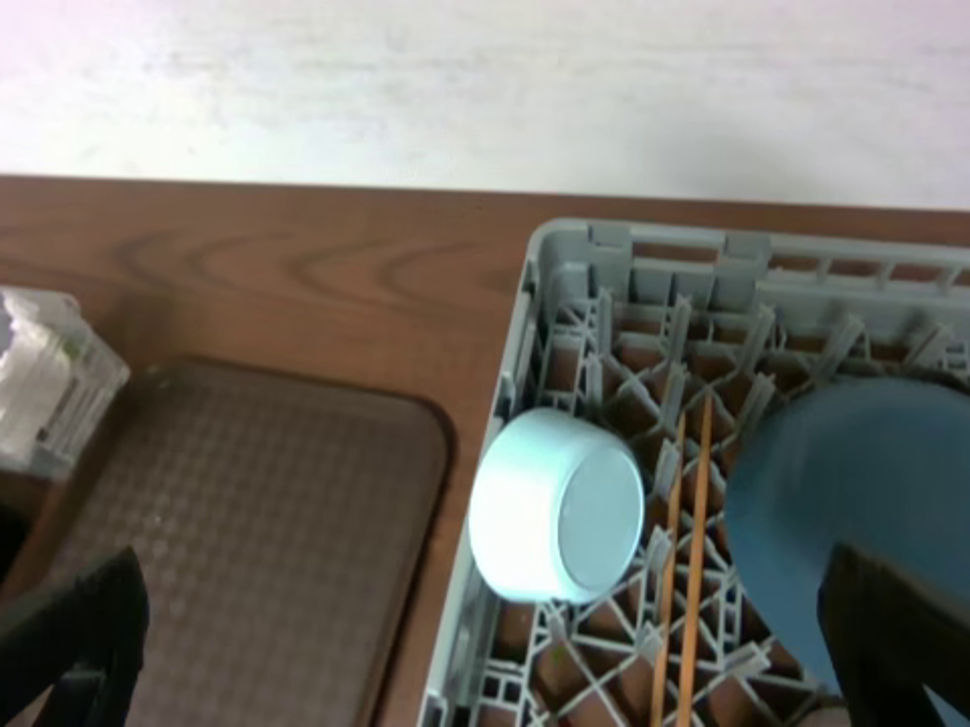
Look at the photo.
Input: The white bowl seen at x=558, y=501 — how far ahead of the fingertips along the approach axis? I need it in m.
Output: approx. 0.22 metres
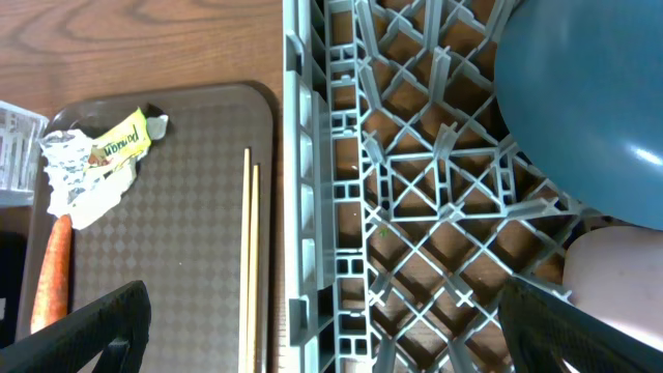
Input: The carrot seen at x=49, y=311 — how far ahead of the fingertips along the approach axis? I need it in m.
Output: approx. 0.19 metres
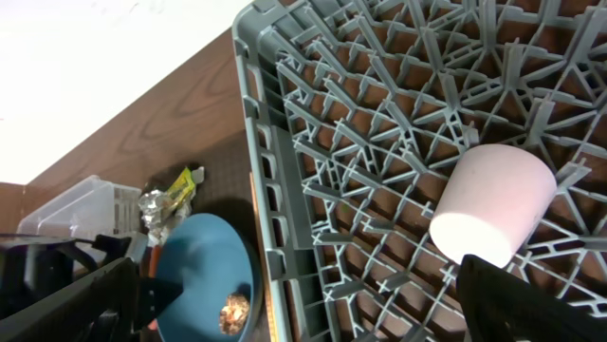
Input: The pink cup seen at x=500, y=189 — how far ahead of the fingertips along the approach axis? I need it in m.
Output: approx. 0.13 metres
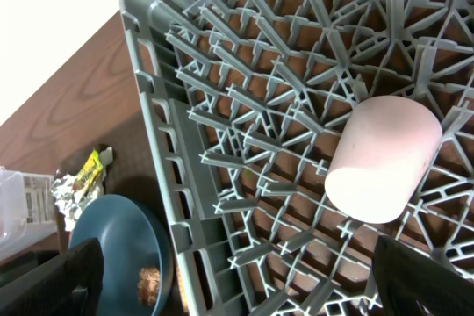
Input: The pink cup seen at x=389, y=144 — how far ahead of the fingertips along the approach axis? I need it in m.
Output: approx. 0.12 metres
